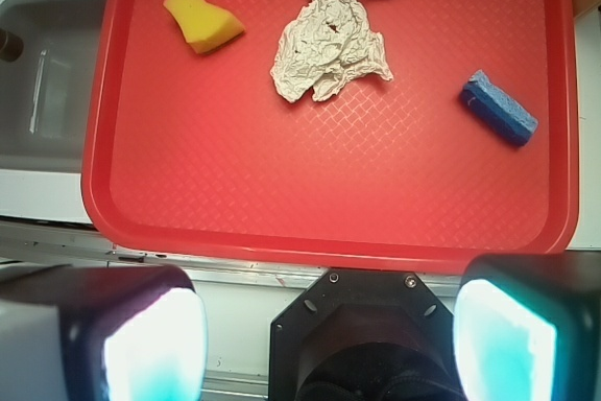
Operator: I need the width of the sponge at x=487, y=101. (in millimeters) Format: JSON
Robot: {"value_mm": 27}
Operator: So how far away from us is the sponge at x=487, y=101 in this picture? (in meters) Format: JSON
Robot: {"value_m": 0.270}
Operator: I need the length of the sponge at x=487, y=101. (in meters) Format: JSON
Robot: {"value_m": 0.067}
